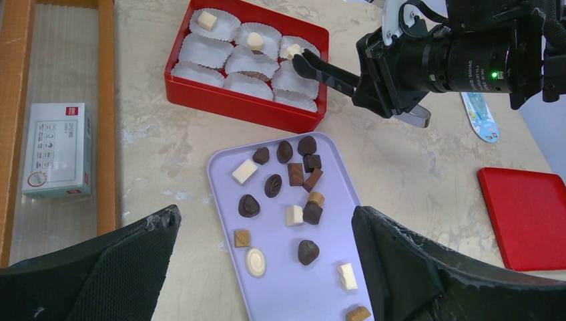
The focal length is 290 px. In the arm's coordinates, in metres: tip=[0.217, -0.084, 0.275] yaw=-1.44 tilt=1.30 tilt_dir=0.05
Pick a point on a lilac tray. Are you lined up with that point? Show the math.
Lilac tray: at (298, 292)
Where the gripper would land if lowered vertically: (224, 267)
Error right in the image ≈ 0.100 m
Error up in the image ≈ -0.030 m
Image right, in the arm's axes = (cos(yaw), sin(yaw)) = (cos(-1.44), sin(-1.44)) = (0.130, -0.991)
Image up, in the arm's axes = (-sin(yaw), cos(yaw)) = (0.991, 0.130)
Move = error right · image right + error up · image up = 0.100 · (0.130, -0.991) + (-0.030) · (0.991, 0.130) = (-0.017, -0.103) m
Target = tip + move = (0.217, -0.084) + (-0.017, -0.103) = (0.200, -0.187) m
Distance to move = √((-0.017)² + (-0.103)²) = 0.104 m
Lined up (within 0.02 m)? 0.104 ≥ 0.02, so no
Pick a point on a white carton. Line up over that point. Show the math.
White carton: at (57, 177)
Where the gripper would land if lowered vertically: (224, 267)
Error right in the image ≈ -0.197 m
Error up in the image ≈ 0.081 m
Image right, in the arm's axes = (cos(yaw), sin(yaw)) = (cos(-1.44), sin(-1.44)) = (0.130, -0.991)
Image up, in the arm's axes = (-sin(yaw), cos(yaw)) = (0.991, 0.130)
Move = error right · image right + error up · image up = -0.197 · (0.130, -0.991) + 0.081 · (0.991, 0.130) = (0.055, 0.206) m
Target = tip + move = (0.217, -0.084) + (0.055, 0.206) = (0.272, 0.122) m
Distance to move = √(0.055² + 0.206²) = 0.213 m
Already lined up (within 0.02 m)? 0.213 ≥ 0.02, so no
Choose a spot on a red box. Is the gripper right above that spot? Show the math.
Red box: at (191, 93)
Where the gripper would land if lowered vertically: (224, 267)
Error right in the image ≈ -0.074 m
Error up in the image ≈ 0.235 m
Image right, in the arm's axes = (cos(yaw), sin(yaw)) = (cos(-1.44), sin(-1.44)) = (0.130, -0.991)
Image up, in the arm's axes = (-sin(yaw), cos(yaw)) = (0.991, 0.130)
Move = error right · image right + error up · image up = -0.074 · (0.130, -0.991) + 0.235 · (0.991, 0.130) = (0.223, 0.104) m
Target = tip + move = (0.217, -0.084) + (0.223, 0.104) = (0.440, 0.020) m
Distance to move = √(0.223² + 0.104²) = 0.246 m
Lined up (within 0.02 m)? 0.246 ≥ 0.02, so no
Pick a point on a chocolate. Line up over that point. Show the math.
Chocolate: at (273, 182)
Where the gripper would land if lowered vertically: (224, 267)
Error right in the image ≈ 0.059 m
Error up in the image ≈ 0.120 m
Image right, in the arm's axes = (cos(yaw), sin(yaw)) = (cos(-1.44), sin(-1.44)) = (0.130, -0.991)
Image up, in the arm's axes = (-sin(yaw), cos(yaw)) = (0.991, 0.130)
Move = error right · image right + error up · image up = 0.059 · (0.130, -0.991) + 0.120 · (0.991, 0.130) = (0.127, -0.043) m
Target = tip + move = (0.217, -0.084) + (0.127, -0.043) = (0.344, -0.127) m
Distance to move = √(0.127² + (-0.043)²) = 0.134 m
Already lined up (within 0.02 m)? 0.134 ≥ 0.02, so no
